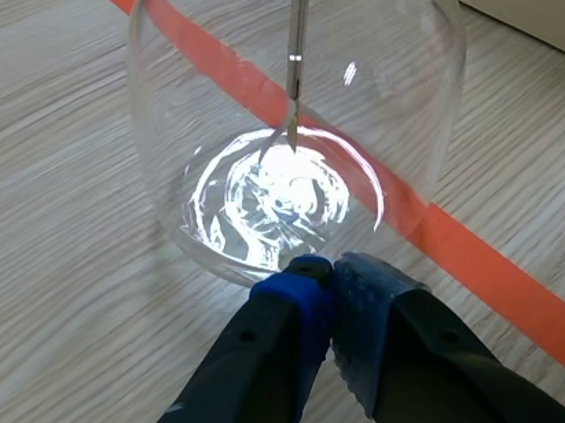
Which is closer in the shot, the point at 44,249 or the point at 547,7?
the point at 44,249

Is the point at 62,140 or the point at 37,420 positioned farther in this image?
the point at 62,140

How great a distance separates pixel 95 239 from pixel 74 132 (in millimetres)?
55

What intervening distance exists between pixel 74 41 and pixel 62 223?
0.345 feet

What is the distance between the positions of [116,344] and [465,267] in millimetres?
116

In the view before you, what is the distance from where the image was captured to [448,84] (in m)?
0.15

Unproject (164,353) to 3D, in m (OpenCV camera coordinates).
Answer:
(-0.036, 0.043, 0.161)

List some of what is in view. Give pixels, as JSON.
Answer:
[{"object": "flask", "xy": [294, 95]}]

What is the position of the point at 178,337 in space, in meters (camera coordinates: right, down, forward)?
(-0.032, 0.039, 0.165)

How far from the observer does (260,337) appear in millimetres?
91

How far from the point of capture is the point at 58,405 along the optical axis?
0.15 m

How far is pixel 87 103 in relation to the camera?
0.23 metres

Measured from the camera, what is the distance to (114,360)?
0.524 feet

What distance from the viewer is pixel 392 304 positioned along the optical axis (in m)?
0.10

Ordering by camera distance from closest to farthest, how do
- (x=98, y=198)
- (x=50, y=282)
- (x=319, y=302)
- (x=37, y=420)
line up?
(x=319, y=302), (x=37, y=420), (x=50, y=282), (x=98, y=198)

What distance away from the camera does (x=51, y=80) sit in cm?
23.8

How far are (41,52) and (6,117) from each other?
42mm

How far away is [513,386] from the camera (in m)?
0.07
